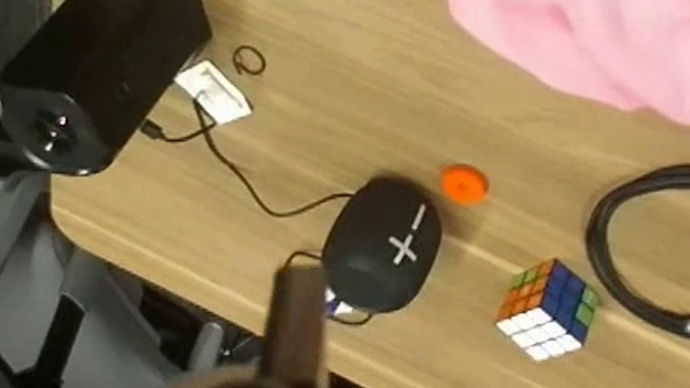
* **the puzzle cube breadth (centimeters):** 8.2
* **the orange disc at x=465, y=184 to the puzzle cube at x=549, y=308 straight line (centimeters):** 13.3
